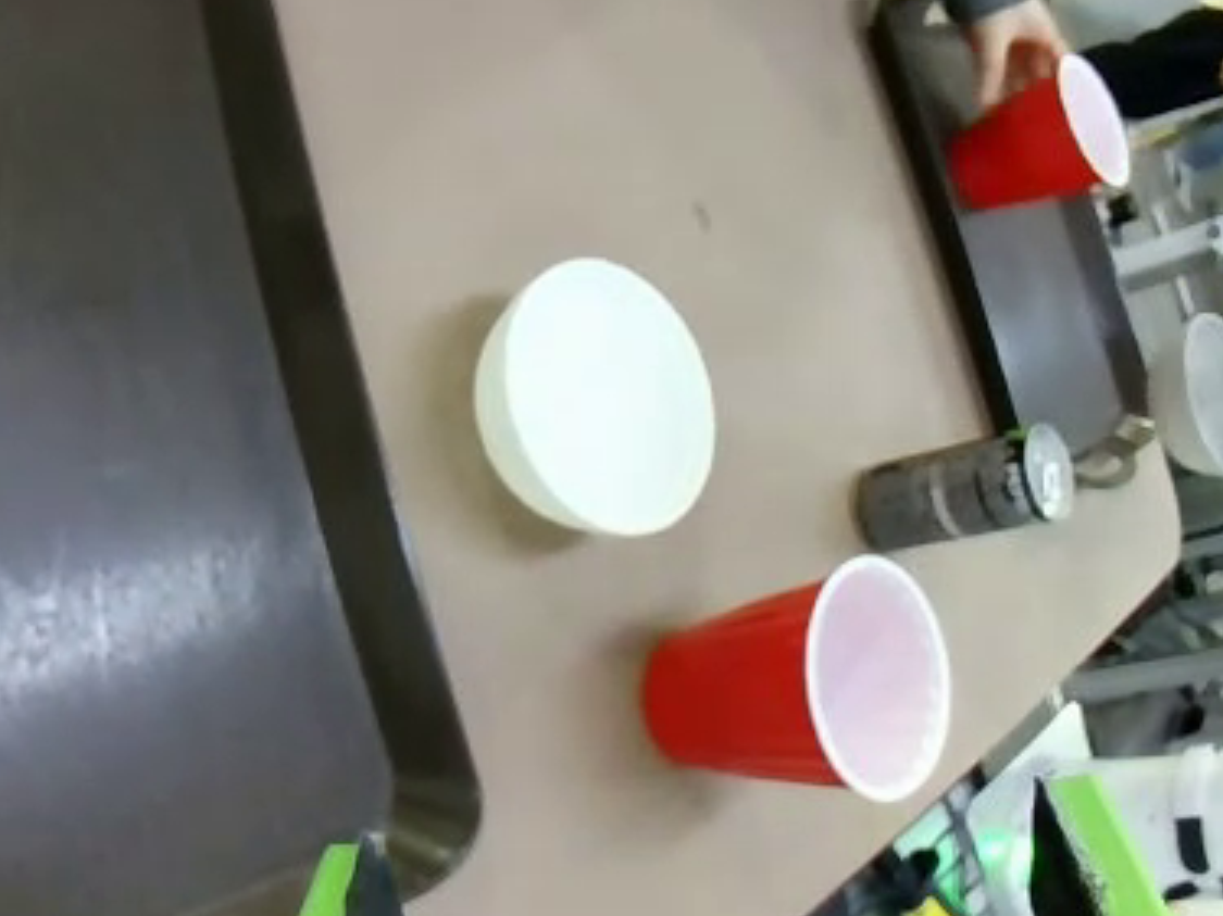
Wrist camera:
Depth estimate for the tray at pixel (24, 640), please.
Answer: Somewhere near 31.8 centimeters.
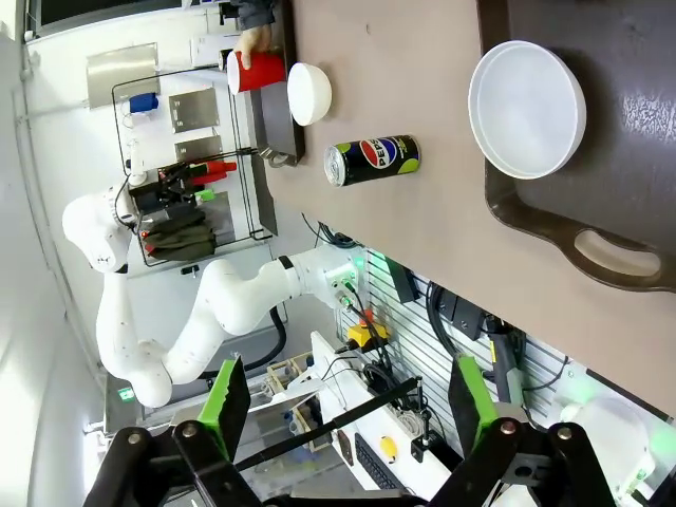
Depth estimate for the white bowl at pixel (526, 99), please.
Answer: Somewhere near 30.3 centimeters.
